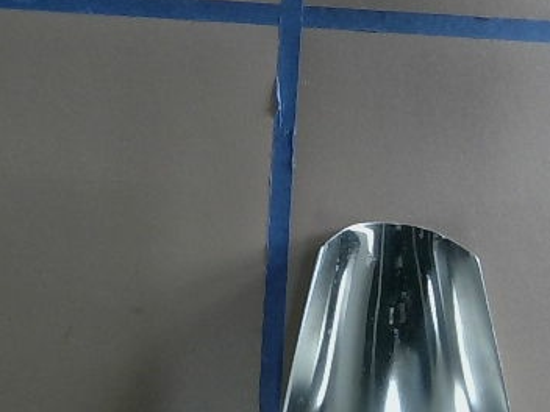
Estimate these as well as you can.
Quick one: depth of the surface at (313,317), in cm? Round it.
32 centimeters.

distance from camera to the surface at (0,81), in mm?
327 millimeters.

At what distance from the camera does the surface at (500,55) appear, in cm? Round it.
33 centimeters.

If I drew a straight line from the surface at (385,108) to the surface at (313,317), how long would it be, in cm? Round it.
10 centimeters.

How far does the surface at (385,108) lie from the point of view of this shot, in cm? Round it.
33 centimeters.

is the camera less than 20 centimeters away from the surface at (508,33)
Nope.

